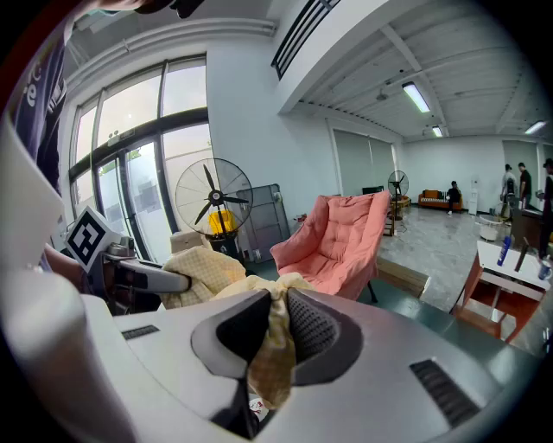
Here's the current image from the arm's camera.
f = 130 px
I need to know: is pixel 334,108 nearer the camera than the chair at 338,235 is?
no
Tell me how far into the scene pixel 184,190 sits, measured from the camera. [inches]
approx. 48.4 in
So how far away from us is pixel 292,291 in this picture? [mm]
approx. 99 mm
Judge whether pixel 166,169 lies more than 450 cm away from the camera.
no
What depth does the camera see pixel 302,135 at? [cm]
approx. 227.3 cm
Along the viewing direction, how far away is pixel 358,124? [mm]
approx. 2680 mm
